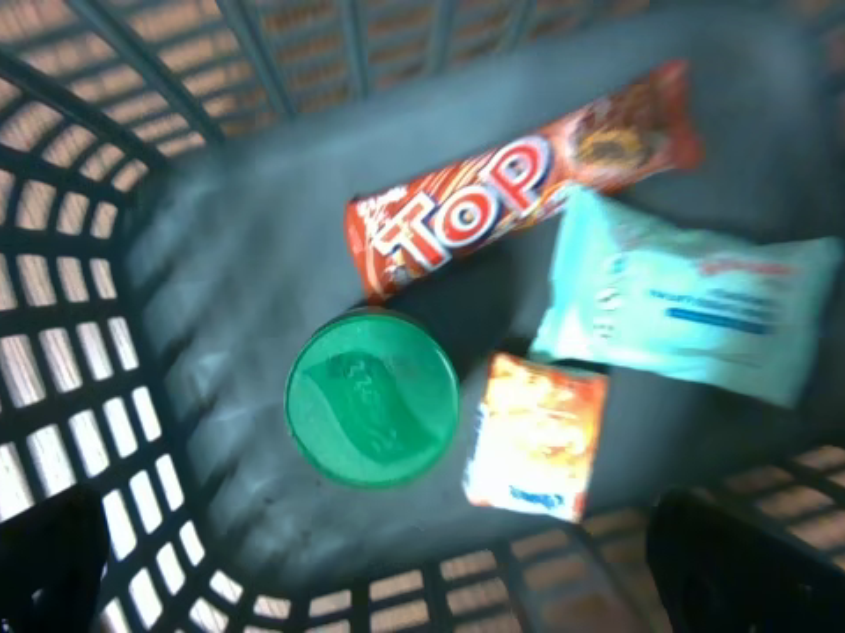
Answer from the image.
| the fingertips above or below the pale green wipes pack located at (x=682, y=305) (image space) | below |
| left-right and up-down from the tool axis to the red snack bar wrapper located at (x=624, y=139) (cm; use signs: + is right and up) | (12.0, 2.9) |
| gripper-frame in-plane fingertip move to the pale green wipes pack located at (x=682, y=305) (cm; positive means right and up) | (14.5, -4.0) |
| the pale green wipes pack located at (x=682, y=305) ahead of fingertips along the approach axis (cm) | 17.1 |
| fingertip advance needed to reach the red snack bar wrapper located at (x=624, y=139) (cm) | 21.0 |
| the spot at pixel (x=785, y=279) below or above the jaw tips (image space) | above |
